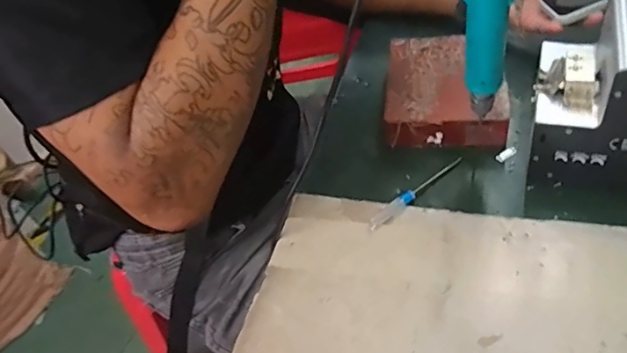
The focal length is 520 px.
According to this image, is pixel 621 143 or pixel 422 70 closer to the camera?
pixel 621 143

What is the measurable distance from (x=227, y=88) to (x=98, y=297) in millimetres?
1111

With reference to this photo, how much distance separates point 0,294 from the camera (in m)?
1.252

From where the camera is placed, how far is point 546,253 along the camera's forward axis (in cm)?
43.0

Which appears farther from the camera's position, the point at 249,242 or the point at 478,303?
the point at 249,242

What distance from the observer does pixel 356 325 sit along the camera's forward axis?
17.02 inches

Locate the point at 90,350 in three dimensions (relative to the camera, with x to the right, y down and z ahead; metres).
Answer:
(-0.484, 0.389, 1.292)

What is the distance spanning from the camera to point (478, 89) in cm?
43.7

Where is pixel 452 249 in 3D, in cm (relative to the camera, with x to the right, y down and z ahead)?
(12.6, 6.6, 45.1)

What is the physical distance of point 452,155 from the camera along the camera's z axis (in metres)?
0.518

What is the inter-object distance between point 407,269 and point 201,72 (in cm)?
23.2

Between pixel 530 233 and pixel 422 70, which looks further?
pixel 422 70

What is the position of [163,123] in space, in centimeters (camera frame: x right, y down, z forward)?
(-10.2, -3.8, 39.4)

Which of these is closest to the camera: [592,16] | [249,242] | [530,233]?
[530,233]

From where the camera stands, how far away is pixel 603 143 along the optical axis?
16.34 inches

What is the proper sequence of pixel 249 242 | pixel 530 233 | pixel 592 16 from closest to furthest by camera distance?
pixel 530 233 → pixel 592 16 → pixel 249 242

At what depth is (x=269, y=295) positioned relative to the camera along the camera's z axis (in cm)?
46.1

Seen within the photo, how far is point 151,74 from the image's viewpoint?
0.397 metres

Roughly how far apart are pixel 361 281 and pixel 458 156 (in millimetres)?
166

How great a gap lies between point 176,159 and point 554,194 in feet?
1.122

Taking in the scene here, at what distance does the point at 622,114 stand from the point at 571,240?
0.393 ft

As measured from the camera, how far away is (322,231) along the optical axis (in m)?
0.494

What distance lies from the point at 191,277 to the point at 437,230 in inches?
13.13
